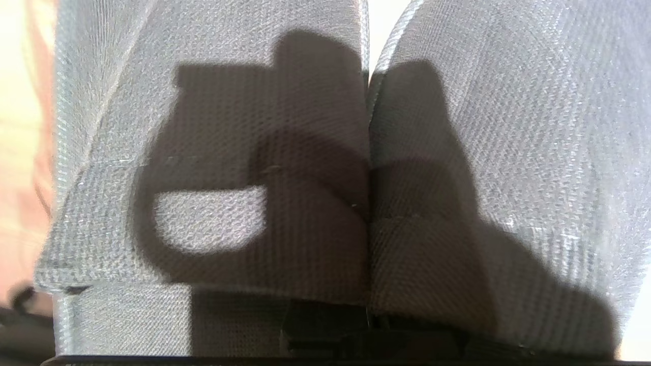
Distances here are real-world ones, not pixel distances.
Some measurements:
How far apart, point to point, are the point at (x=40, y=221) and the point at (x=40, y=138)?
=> 143 millimetres
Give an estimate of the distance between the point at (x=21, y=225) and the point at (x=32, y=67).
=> 267 millimetres
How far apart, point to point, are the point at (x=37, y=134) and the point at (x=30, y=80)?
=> 82 millimetres
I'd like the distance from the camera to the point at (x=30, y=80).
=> 495 millimetres
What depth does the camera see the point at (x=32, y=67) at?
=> 490 millimetres
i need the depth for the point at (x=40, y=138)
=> 514 millimetres
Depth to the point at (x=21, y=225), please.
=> 554 millimetres
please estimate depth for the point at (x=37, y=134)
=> 514 millimetres
